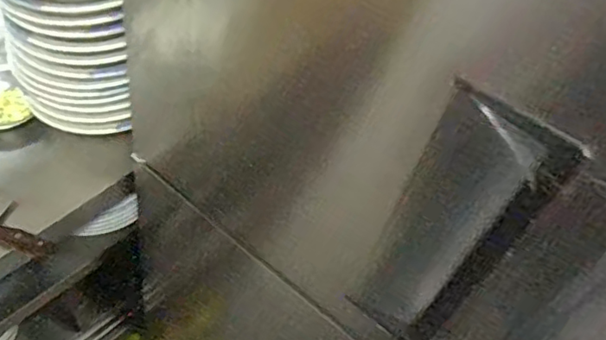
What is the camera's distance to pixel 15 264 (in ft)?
2.870

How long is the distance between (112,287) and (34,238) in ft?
1.752

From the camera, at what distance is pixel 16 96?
105.0cm

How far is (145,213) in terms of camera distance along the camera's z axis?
142.8 cm

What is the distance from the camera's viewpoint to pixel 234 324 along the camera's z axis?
1.525 m

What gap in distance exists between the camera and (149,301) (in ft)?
4.723

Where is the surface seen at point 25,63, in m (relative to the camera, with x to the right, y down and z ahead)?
(-0.432, -0.168, 0.881)

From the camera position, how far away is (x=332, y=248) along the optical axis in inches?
66.50

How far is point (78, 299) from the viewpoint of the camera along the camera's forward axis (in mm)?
1318

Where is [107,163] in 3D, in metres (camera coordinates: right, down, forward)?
(-0.325, -0.012, 0.949)

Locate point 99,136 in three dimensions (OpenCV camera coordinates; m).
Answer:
(-0.337, -0.056, 0.948)

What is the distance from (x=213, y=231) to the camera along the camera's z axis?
4.863 feet

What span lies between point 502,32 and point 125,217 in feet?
3.629

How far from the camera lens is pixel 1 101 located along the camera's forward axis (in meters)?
1.036
